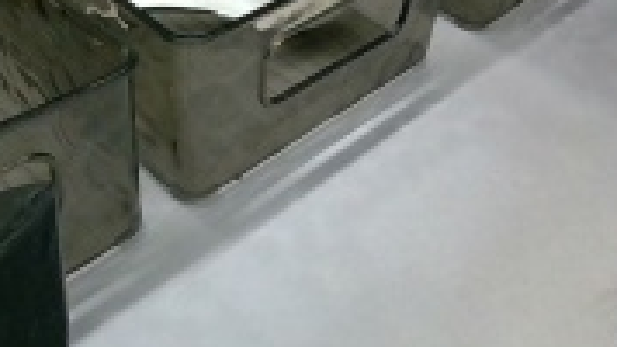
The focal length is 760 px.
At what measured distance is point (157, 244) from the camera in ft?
0.892

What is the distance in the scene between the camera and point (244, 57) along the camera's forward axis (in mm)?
253

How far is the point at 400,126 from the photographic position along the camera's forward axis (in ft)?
1.081

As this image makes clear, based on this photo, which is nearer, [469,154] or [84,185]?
[84,185]

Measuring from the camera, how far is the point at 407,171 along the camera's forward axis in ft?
1.019

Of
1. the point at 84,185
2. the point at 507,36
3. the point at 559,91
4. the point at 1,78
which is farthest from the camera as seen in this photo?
the point at 507,36

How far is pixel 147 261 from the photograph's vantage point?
26.6cm

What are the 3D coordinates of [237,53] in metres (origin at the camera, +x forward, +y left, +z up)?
(0.249, 0.024, 0.040)

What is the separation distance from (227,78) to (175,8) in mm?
110

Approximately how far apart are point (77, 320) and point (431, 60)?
0.207 meters

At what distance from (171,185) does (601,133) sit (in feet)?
0.631

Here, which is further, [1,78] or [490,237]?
[1,78]

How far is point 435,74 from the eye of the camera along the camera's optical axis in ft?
1.175

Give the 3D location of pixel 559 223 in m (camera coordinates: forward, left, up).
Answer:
(0.298, -0.098, -0.020)

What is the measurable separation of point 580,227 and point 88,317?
18.9cm

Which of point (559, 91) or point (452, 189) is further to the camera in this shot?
point (559, 91)

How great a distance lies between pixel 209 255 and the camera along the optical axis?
0.889 feet

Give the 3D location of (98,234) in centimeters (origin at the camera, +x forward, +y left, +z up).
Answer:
(25.6, 7.2, -2.1)

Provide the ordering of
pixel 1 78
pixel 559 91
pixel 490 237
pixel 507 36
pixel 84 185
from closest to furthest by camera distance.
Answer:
pixel 84 185 → pixel 490 237 → pixel 1 78 → pixel 559 91 → pixel 507 36

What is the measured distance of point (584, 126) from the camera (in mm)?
341

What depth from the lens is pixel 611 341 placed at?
0.261 metres

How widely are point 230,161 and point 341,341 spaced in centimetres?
8.0

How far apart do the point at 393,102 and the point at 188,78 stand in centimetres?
12.5
